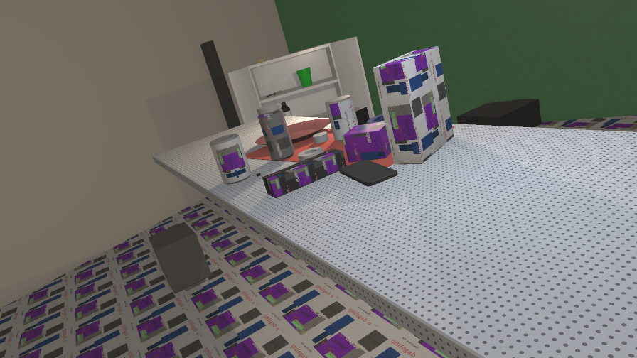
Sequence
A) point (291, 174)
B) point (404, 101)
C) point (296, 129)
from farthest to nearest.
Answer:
point (296, 129) → point (291, 174) → point (404, 101)

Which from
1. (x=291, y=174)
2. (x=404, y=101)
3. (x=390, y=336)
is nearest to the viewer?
(x=404, y=101)

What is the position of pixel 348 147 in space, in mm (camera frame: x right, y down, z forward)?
(67, -70, 954)

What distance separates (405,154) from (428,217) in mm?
248

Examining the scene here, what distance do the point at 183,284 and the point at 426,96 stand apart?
2112 mm

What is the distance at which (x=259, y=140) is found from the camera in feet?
4.532

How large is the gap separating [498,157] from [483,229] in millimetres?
262

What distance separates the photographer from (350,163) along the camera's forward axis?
3.163 feet

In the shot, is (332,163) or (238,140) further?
(238,140)

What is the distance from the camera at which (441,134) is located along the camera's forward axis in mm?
898

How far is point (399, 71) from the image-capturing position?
0.783 meters

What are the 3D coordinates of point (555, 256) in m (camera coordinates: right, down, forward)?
(0.251, 0.082, 0.458)

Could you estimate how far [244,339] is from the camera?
1.939m

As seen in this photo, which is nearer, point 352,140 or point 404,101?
point 404,101

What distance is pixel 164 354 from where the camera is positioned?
199.0 cm

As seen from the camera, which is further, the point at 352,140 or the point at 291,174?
the point at 352,140

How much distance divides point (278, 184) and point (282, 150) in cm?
28.0

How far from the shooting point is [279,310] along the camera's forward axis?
6.810 feet

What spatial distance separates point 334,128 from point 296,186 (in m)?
0.325

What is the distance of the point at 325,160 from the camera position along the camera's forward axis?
91.6 cm

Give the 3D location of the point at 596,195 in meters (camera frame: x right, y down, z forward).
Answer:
(0.354, 0.021, 0.552)

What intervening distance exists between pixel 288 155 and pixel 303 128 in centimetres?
32.0

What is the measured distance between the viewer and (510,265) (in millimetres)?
464
